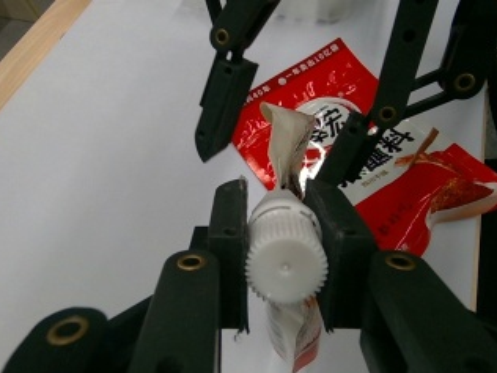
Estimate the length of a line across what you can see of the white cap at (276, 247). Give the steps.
True size: about 1.7 cm
Opposite edges: (250, 247), (321, 247)
Size in the image = 321 - 250 = 71 px
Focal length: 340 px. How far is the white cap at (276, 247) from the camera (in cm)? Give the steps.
Depth = focal length * true size / size in the image = 340 * 1.7 / 71 = 8.1 cm
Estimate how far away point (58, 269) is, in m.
0.29
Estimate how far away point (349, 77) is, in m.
0.34
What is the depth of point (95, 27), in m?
0.44
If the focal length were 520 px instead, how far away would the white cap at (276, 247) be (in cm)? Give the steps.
Depth = focal length * true size / size in the image = 520 * 1.7 / 71 = 12.5 cm
